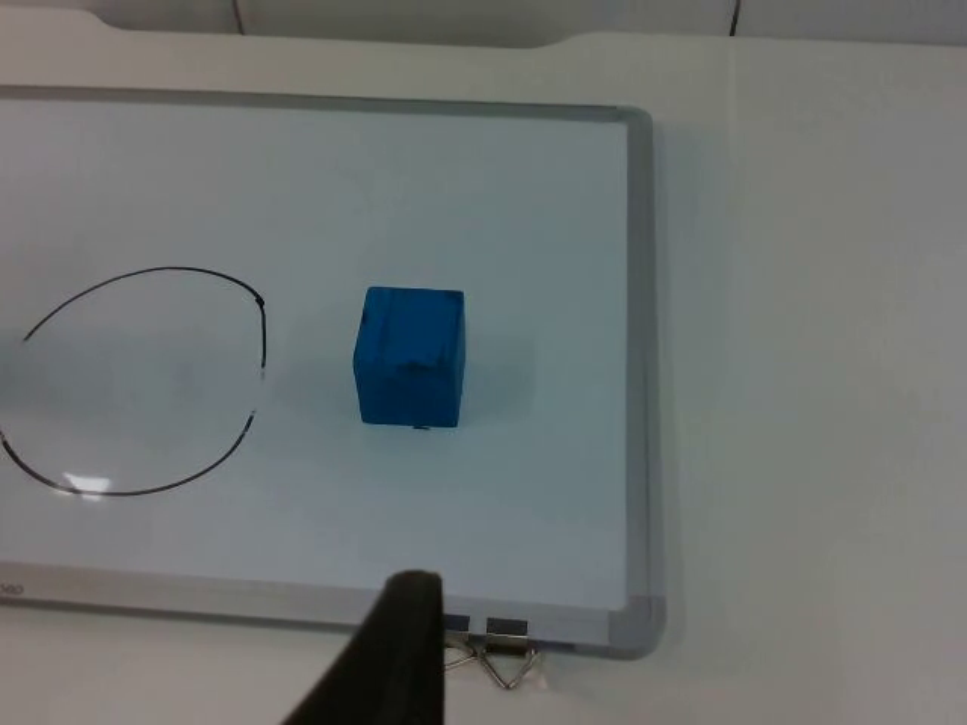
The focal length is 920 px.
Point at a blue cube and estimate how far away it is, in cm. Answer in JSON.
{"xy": [410, 358], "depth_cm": 42.3}
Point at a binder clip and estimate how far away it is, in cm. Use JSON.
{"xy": [506, 665], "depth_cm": 38.8}
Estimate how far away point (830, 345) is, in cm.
49.4
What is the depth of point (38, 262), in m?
0.55
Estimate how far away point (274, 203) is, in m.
0.58
